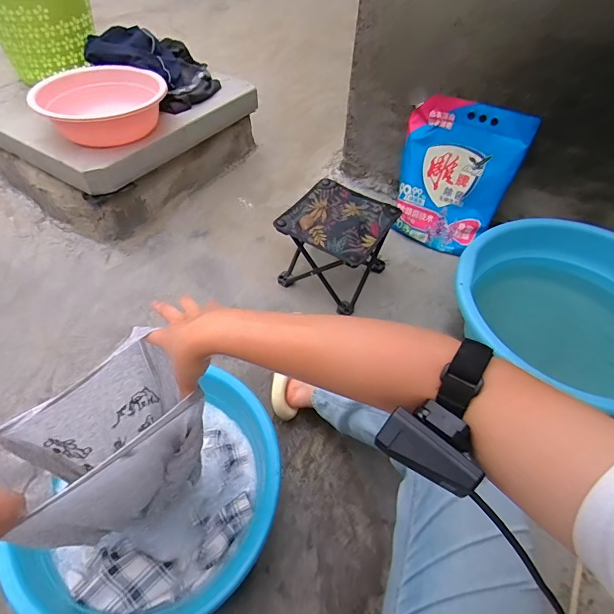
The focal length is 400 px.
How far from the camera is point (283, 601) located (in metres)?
0.731

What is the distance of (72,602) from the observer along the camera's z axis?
0.631m

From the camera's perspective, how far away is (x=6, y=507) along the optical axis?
36.2 centimetres

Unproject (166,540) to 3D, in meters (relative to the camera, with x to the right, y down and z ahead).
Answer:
(-0.247, 0.411, 0.708)

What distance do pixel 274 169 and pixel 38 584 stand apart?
1.391 m

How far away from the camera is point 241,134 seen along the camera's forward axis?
60.41 inches

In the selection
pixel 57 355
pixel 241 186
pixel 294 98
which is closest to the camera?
pixel 57 355

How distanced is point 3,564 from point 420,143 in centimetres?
135.2

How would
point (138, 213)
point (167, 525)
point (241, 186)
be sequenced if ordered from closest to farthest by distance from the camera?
1. point (167, 525)
2. point (138, 213)
3. point (241, 186)

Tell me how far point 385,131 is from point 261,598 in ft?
4.361

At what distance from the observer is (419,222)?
131.6 cm

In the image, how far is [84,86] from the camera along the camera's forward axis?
1.131 metres

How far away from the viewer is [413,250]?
132.1cm

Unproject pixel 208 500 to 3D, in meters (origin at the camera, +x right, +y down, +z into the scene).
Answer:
(-0.186, 0.362, 0.754)

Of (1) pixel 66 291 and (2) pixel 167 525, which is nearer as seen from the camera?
(2) pixel 167 525

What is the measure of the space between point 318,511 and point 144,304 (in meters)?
0.717

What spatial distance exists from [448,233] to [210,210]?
809 millimetres

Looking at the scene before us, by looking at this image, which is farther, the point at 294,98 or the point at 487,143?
the point at 294,98

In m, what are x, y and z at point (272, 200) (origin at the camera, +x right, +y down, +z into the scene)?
(-0.126, -0.384, 1.452)

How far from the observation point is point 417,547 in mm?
532

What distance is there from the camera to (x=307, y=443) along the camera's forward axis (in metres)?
0.917

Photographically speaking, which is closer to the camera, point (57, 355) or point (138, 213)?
point (57, 355)

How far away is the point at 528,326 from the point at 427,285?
1.327 feet
